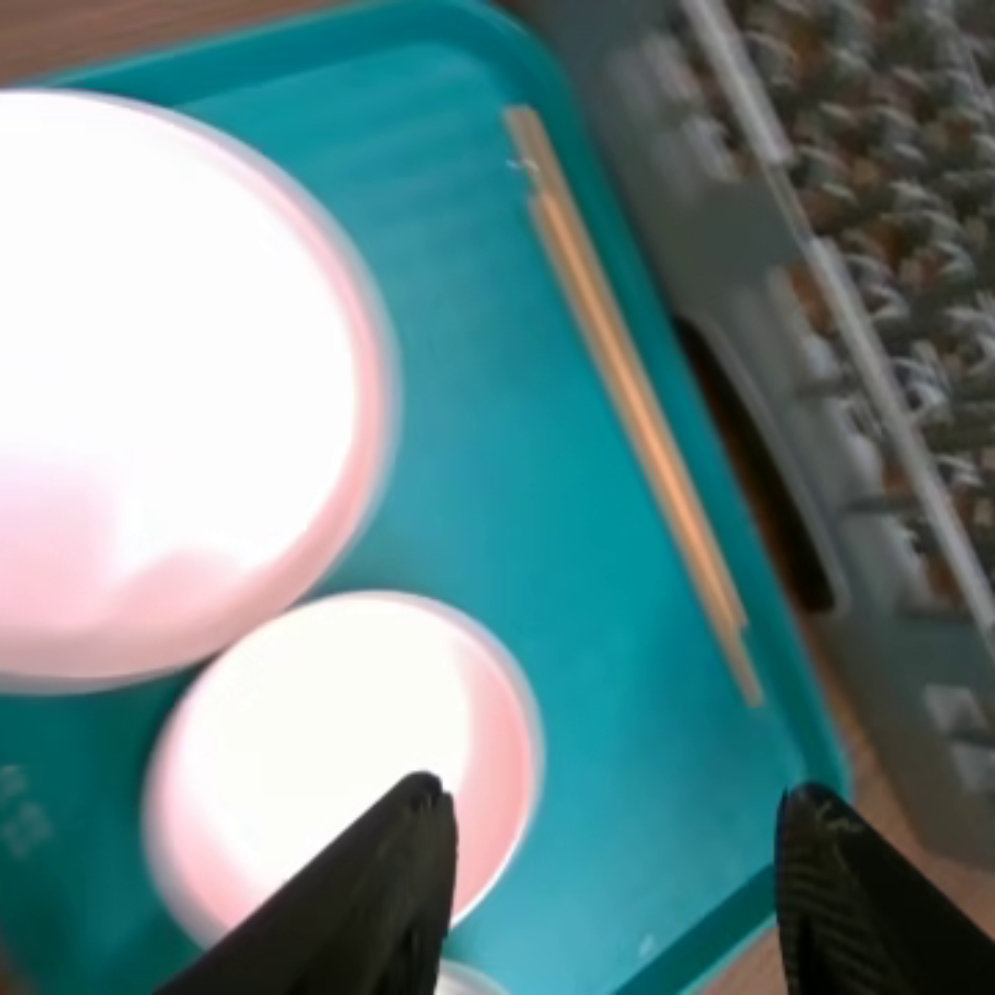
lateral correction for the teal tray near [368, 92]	Left: 96 millimetres
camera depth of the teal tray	342 millimetres
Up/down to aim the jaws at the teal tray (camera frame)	Up
